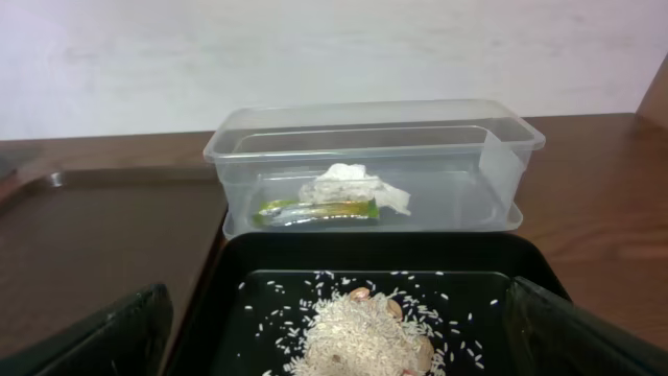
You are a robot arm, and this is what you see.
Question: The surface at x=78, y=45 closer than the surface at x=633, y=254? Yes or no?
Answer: No.

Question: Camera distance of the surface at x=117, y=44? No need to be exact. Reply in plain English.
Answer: 53cm, roughly.

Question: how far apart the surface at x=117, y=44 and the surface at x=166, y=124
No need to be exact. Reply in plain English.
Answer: I get 14cm.

